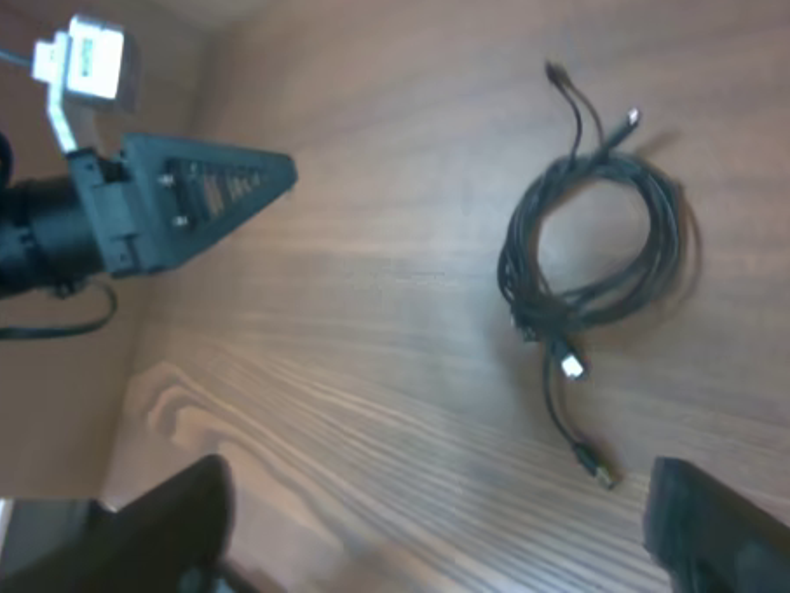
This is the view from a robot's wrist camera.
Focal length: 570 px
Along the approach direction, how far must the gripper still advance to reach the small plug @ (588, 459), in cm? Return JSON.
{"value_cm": 20.7}
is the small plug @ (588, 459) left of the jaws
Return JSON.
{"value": false}
